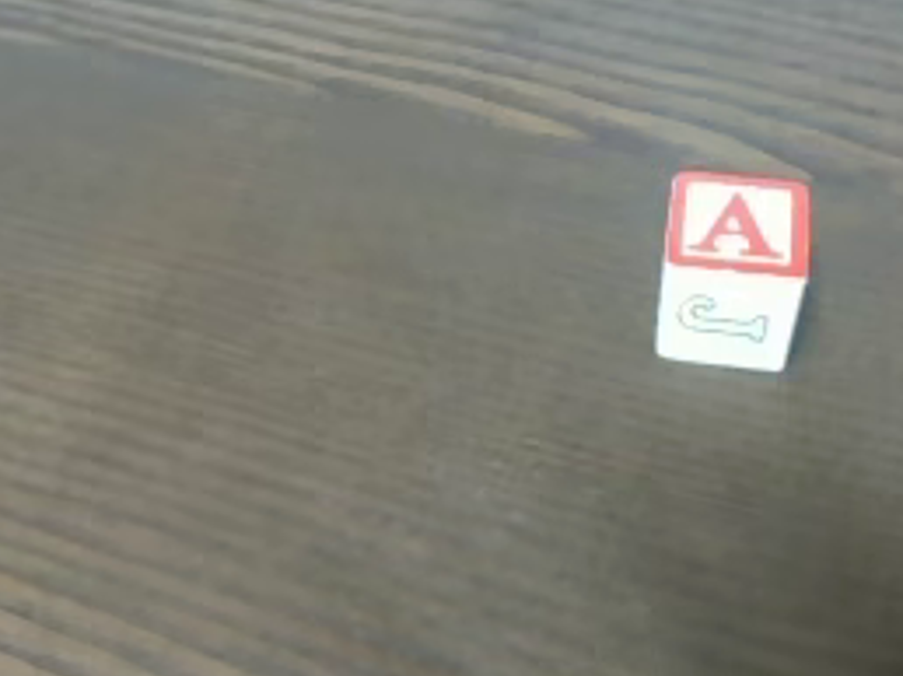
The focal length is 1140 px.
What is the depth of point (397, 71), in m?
0.325
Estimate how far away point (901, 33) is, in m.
0.334
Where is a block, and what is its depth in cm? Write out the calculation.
Pixel: (736, 239)
Edges: (724, 366), (746, 178)
Apparent span = √((746 - 724)² + (366 - 178)²) = 189 px
Actual span ≈ 4.1 cm
Depth = focal length × actual span / apparent span = 1140 × 4.1 / 189 = 24.7 cm
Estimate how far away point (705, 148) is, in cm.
30.5
